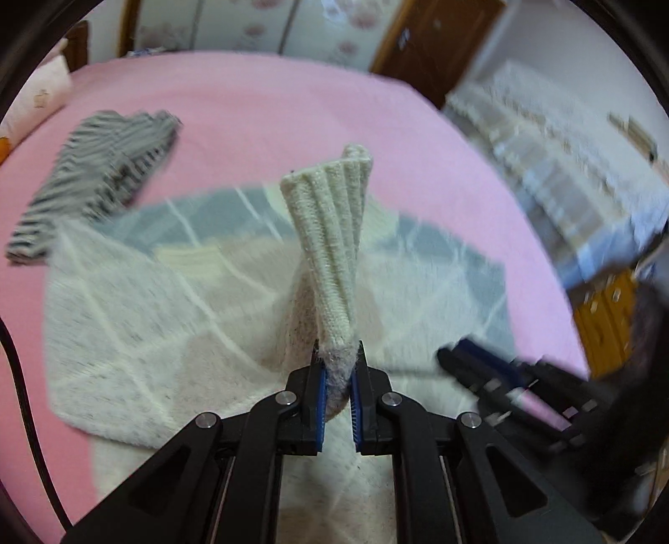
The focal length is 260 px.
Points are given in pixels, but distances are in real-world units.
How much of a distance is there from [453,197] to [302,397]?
46.7cm

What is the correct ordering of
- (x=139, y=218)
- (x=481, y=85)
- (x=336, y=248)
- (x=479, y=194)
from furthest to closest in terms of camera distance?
(x=481, y=85)
(x=479, y=194)
(x=139, y=218)
(x=336, y=248)

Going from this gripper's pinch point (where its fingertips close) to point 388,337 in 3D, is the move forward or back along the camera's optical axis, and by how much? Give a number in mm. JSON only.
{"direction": "forward", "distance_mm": 92}

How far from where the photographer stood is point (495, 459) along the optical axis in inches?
1.93

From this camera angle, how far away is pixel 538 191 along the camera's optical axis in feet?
2.731

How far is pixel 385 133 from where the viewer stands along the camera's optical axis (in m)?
0.503

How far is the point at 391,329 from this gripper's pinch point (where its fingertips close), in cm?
11.2

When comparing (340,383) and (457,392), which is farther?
(457,392)

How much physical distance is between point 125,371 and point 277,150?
344 mm

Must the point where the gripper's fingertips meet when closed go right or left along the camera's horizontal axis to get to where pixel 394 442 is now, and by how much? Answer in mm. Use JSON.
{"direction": "right", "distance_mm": 18}

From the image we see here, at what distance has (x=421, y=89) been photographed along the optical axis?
205.5 centimetres

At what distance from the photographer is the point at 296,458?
0.146 meters

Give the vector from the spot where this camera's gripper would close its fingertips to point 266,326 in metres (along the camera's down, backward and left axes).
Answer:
(-0.001, -0.064, 0.052)

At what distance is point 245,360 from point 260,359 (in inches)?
0.44

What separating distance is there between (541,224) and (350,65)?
5.548 ft

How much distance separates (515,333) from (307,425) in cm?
34.7

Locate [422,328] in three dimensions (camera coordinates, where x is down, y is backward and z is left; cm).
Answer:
(4.5, -24.0, -8.8)

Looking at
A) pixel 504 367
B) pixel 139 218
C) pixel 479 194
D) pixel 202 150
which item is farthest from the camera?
pixel 479 194

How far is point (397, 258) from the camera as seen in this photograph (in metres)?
0.281

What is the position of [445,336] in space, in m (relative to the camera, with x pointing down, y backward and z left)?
(0.055, -0.243, -0.117)

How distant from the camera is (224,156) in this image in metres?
0.304

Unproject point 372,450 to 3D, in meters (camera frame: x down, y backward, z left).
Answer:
(0.050, -0.064, -0.012)

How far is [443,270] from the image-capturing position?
11.56 inches

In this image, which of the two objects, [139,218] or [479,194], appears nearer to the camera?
[139,218]

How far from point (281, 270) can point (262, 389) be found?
0.106 meters

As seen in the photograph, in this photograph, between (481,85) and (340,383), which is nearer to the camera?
(340,383)

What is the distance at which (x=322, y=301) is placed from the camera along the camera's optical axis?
0.298 ft
